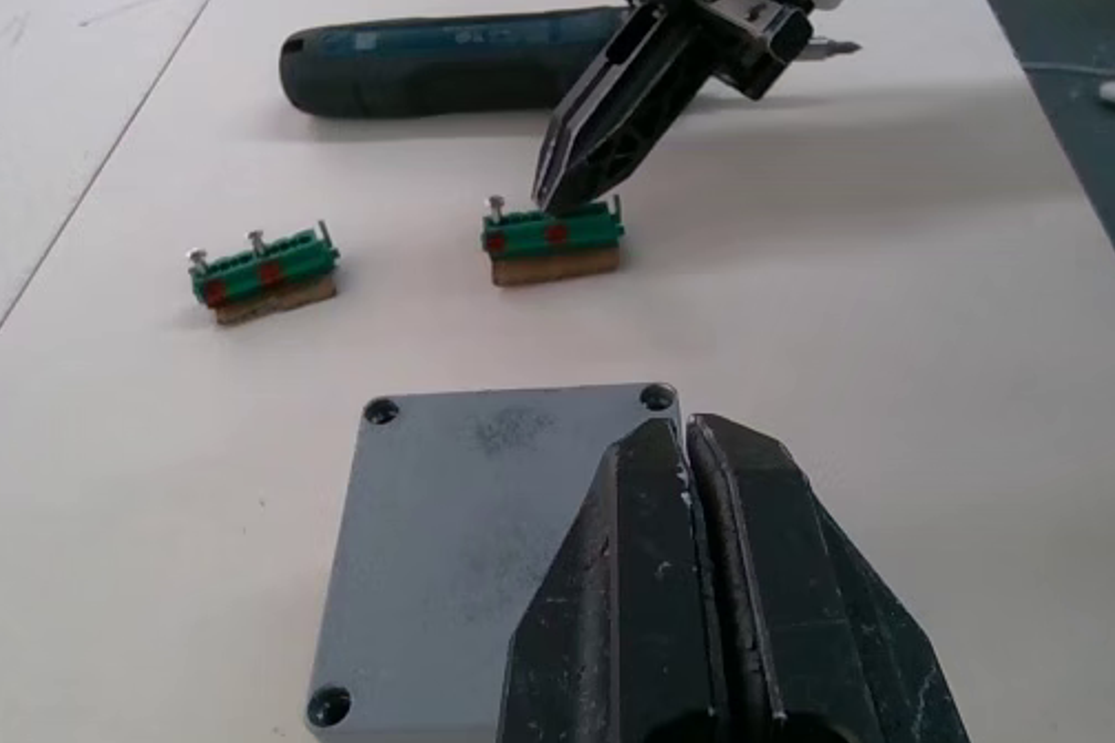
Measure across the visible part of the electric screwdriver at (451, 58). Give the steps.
Physical span ≈ 3.7 cm
Edges: (449, 18), (455, 113)
Span in pixels = √((455 − 449)² + (113 − 18)²) = 95 px
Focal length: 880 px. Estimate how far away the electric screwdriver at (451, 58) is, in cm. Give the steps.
Depth = focal length × physical span ÷ span in pixels = 880 × 3.7 ÷ 95 = 34.3 cm
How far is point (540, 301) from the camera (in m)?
0.30
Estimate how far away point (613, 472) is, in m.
0.08
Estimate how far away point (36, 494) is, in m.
0.26
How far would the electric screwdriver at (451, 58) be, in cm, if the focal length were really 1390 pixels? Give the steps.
Depth = focal length × physical span ÷ span in pixels = 1390 × 3.7 ÷ 95 = 54.1 cm
